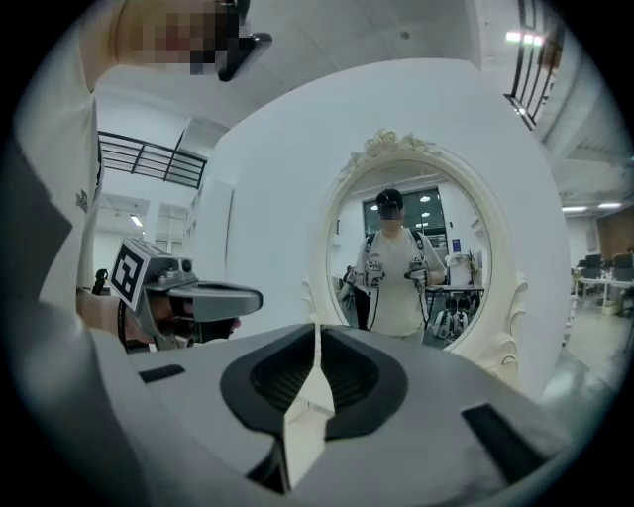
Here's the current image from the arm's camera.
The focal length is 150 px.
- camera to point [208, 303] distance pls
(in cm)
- 13.2 centimetres
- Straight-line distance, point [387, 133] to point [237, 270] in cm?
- 107.0 centimetres
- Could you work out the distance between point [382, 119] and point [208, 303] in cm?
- 64.9 centimetres
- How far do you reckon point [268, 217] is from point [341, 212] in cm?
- 42.3 centimetres
